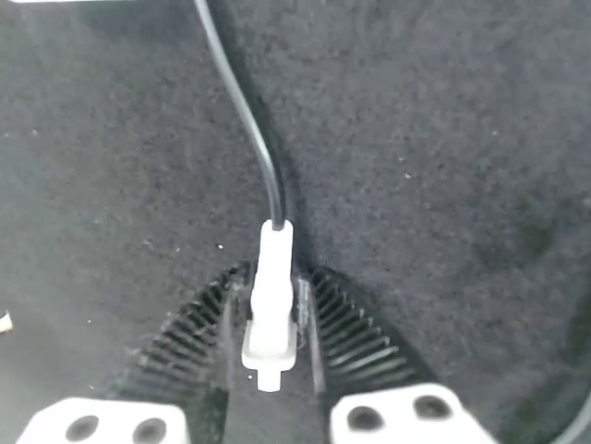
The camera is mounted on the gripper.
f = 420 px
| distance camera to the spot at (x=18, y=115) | 4.9 inches. |
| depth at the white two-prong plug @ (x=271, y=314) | 4.5 inches. |
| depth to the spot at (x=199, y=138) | 4.3 inches. |
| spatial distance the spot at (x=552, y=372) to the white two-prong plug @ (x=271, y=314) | 3.0 inches. |
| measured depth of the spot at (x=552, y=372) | 4.3 inches. |
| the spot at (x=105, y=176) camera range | 4.9 inches. |
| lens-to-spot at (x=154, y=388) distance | 3.2 inches. |
